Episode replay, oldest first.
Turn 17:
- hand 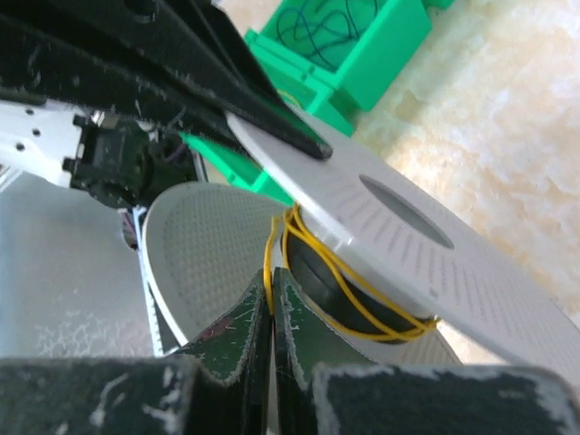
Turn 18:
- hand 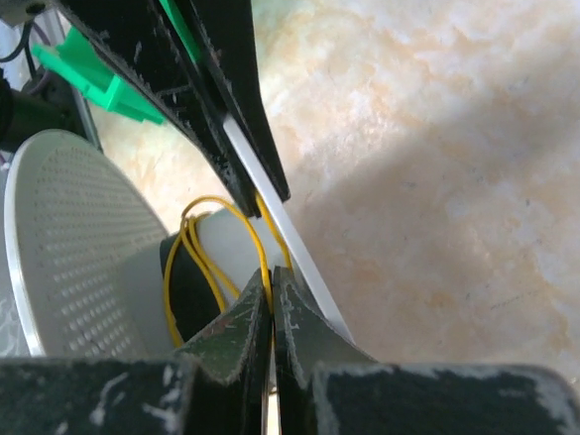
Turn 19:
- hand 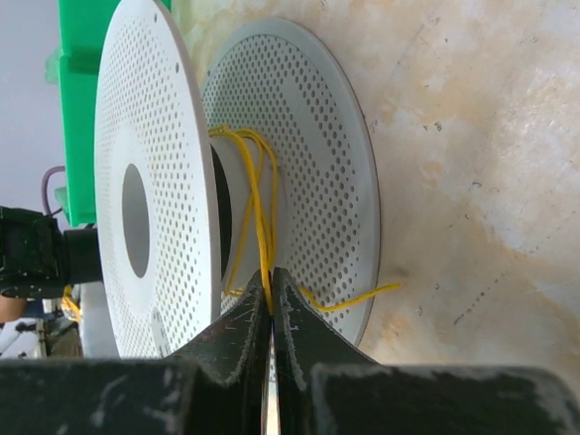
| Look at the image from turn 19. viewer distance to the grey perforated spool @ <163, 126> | 15cm |
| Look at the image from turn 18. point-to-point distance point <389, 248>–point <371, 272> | 2cm |
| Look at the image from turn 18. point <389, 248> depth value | 27cm |
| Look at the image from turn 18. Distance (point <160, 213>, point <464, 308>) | 26cm |
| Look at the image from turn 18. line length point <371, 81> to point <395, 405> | 28cm |
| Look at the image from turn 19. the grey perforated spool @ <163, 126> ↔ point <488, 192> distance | 11cm |
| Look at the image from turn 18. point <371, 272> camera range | 27cm |
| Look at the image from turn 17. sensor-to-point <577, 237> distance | 31cm |
